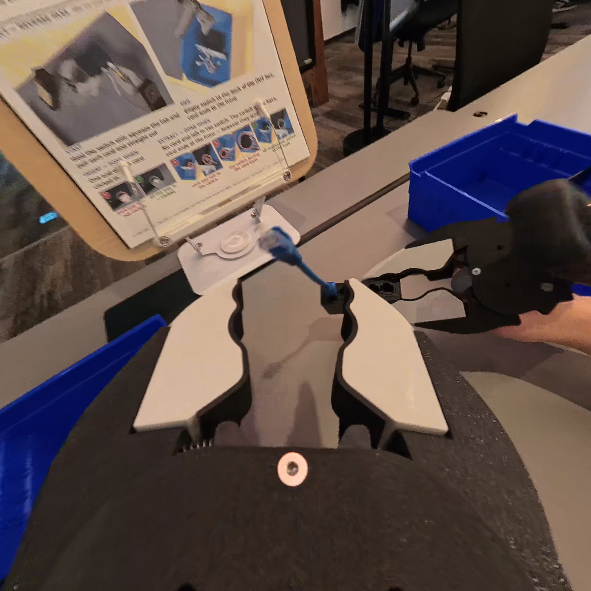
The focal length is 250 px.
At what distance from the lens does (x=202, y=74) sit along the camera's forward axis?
0.935 feet

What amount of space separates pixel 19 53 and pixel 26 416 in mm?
363

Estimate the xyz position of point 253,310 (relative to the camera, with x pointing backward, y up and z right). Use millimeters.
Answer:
(-403, -24, -68)

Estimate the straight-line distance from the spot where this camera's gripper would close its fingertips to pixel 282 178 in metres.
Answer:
0.261

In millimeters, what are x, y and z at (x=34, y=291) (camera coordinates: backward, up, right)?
(-1776, 32, -1867)

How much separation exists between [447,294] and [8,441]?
47.6 centimetres

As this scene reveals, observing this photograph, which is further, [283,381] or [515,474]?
[283,381]

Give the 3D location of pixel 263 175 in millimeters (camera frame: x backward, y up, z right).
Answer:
(-350, 169, -45)

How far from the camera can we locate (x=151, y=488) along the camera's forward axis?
46 mm

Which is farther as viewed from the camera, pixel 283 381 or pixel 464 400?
pixel 283 381

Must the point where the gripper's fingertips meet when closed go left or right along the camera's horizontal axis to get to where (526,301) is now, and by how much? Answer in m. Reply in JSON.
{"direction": "right", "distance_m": 0.167}

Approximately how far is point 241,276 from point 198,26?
31.5 centimetres

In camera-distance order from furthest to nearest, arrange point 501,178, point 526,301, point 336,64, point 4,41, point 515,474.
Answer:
point 336,64, point 501,178, point 4,41, point 526,301, point 515,474

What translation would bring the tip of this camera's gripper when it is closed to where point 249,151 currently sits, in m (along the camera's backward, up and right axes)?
(-0.190, 0.187, -0.061)

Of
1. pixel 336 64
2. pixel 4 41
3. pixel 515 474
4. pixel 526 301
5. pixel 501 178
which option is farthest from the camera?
pixel 336 64

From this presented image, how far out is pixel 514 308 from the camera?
0.597 ft

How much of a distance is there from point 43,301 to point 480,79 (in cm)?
264.5

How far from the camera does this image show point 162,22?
0.841 feet

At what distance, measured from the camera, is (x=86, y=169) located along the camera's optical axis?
0.273 m

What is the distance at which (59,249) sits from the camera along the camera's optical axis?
6.701ft

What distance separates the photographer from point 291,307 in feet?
1.288

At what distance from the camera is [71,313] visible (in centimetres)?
47.6

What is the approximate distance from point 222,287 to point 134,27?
1.062 feet

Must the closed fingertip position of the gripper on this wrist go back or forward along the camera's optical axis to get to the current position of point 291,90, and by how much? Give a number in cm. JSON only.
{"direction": "forward", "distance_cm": 18.8}

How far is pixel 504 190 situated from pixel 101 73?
0.614 metres

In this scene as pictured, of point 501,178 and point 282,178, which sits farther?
point 501,178

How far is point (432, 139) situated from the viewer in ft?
1.967
